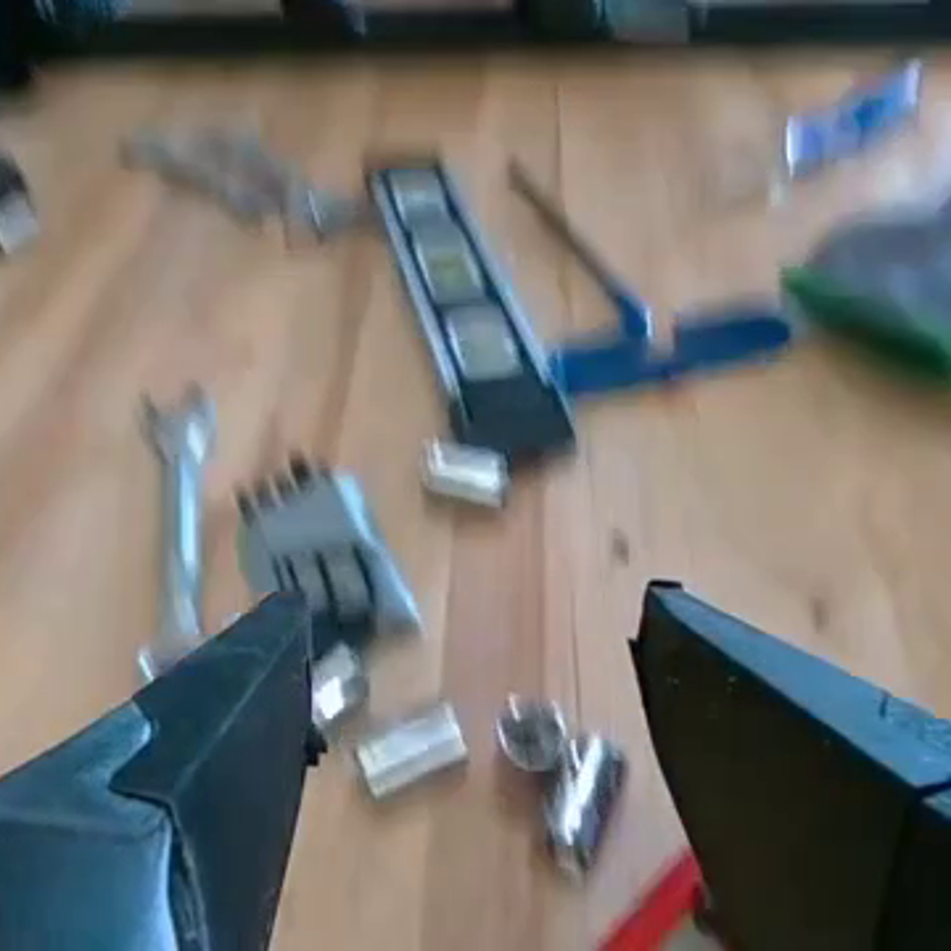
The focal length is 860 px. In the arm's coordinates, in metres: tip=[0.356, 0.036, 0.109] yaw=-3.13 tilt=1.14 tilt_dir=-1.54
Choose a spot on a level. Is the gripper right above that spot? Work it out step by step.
Level: at (468, 302)
Spot straight below the gripper: (475, 938)
Offset right in the image ~ 0.012 m
Offset up in the image ~ 0.233 m
Image right, in the arm's axes = (cos(yaw), sin(yaw)) = (cos(-3.13), sin(-3.13)) = (-1.000, -0.012)
Image up, in the arm's axes = (-sin(yaw), cos(yaw)) = (0.012, -1.000)
Move = offset right * image right + offset up * image up = 0.012 * (-1.000, -0.012) + 0.233 * (0.012, -1.000) = (-0.009, -0.233) m
Goal = tip + move = (0.356, 0.036) + (-0.009, -0.233) = (0.347, -0.197) m
Length of the move = sqrt((-0.009)**2 + (-0.233)**2) = 0.233 m
Lined up (within 0.02 m)? 0.233 >= 0.02, so no
